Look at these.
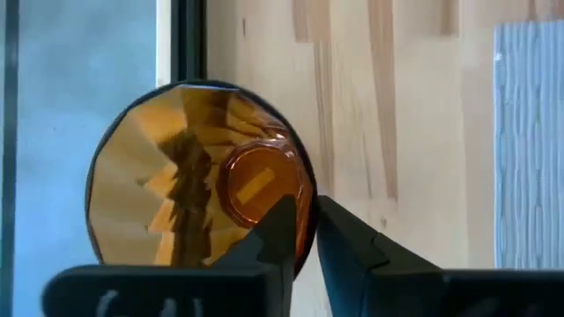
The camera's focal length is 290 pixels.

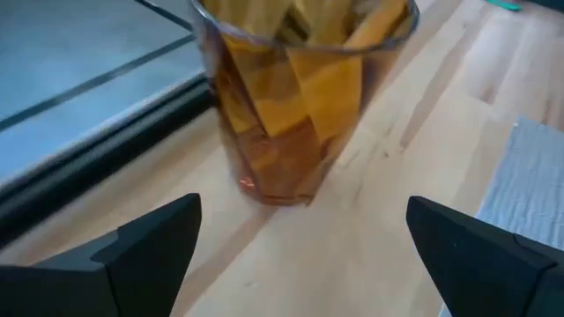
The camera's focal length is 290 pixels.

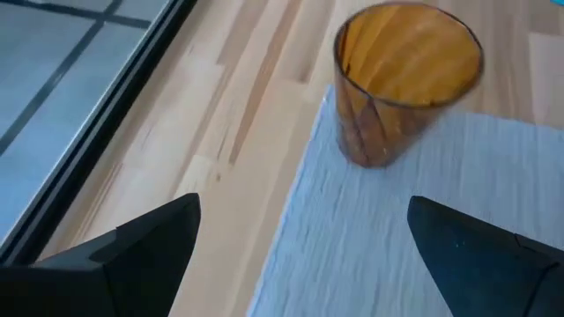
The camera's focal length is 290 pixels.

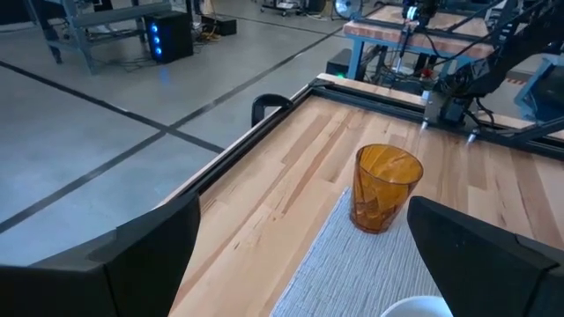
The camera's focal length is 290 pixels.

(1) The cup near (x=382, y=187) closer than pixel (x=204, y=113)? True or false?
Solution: true
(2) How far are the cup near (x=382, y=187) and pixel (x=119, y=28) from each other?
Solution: 4.13 m
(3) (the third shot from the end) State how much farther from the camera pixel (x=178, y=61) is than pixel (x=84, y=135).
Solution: 1.57 m
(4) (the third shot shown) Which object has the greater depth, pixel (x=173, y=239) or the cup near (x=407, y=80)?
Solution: the cup near (x=407, y=80)
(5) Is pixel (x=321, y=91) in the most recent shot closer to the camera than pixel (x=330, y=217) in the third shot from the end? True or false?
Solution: false
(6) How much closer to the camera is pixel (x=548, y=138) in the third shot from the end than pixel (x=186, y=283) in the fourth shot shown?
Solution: 0.11 m
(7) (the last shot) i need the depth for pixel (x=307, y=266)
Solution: 0.40 m
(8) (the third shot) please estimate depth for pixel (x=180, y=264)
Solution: 0.09 m
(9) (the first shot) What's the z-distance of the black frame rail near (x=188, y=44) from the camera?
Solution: 0.21 m
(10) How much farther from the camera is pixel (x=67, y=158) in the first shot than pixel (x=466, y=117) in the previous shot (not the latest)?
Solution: 0.99 m
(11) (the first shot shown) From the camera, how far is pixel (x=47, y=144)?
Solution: 1.30 m
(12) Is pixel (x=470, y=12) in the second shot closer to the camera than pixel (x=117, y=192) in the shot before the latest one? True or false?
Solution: false
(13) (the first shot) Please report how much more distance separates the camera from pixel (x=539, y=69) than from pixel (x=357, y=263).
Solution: 0.12 m
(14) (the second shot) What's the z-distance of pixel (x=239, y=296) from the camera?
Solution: 0.15 m
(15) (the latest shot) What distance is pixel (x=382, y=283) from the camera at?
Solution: 0.38 m
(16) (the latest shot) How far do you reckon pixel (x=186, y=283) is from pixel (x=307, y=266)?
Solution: 0.16 m
